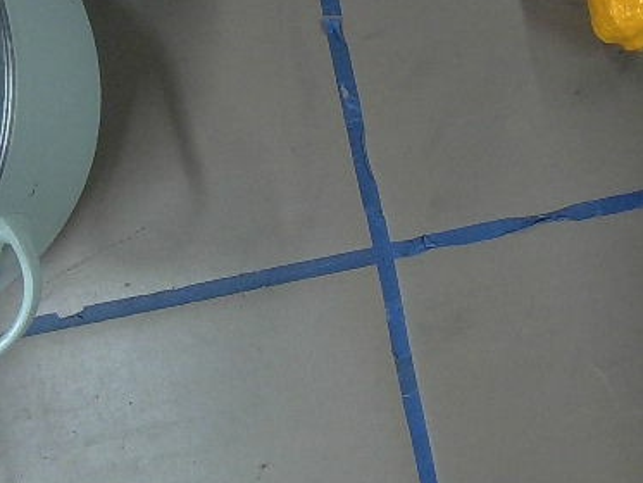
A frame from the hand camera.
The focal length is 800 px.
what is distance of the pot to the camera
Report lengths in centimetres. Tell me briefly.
34.2 cm from the camera.

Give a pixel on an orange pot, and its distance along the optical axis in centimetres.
I can't tell, because I don't see any orange pot.

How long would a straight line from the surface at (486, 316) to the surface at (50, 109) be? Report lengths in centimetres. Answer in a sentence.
My estimate is 26.0 cm.

